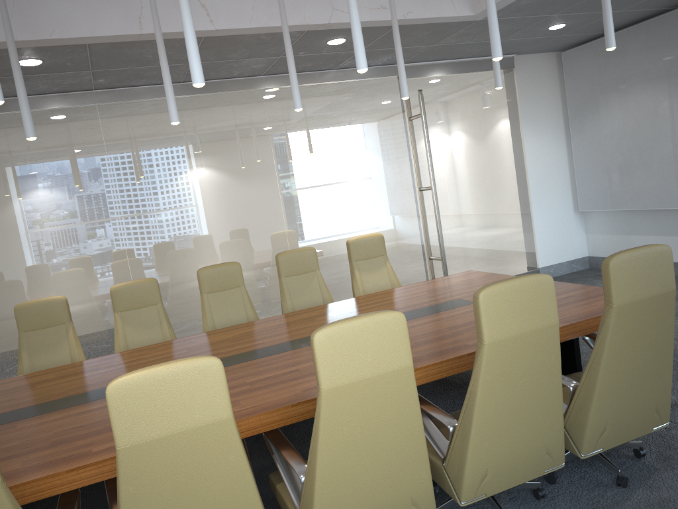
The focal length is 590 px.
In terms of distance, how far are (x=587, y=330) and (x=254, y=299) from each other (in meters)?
4.75

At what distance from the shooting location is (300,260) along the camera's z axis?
19.6 ft

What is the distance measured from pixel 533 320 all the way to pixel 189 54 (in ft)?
7.46

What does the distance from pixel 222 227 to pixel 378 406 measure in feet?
17.3

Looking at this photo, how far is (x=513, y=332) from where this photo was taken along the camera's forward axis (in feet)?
9.01

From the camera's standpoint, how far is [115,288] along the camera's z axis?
211 inches

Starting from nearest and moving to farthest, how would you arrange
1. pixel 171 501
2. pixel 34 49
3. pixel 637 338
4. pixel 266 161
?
pixel 171 501 → pixel 637 338 → pixel 34 49 → pixel 266 161

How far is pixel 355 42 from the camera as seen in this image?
11.7 feet

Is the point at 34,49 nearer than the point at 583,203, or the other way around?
the point at 34,49

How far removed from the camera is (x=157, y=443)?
220 cm

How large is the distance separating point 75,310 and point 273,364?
13.3 ft

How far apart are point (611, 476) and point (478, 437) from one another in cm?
124

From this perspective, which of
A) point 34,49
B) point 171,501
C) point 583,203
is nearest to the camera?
point 171,501

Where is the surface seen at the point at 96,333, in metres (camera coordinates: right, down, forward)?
(-2.88, 0.93, 6.98)

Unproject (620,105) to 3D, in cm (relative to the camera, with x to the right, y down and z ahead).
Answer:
(395, -209, 825)

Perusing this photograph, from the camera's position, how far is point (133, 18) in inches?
195

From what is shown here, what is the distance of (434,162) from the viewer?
28.0ft

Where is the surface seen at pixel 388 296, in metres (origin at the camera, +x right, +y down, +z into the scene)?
(0.46, 0.39, 5.41)

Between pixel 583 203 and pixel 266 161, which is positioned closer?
pixel 266 161

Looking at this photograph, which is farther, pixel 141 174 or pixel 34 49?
pixel 141 174

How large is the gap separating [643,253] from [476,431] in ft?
4.13

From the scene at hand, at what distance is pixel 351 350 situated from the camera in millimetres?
2457

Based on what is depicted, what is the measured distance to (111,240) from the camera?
6.99 m
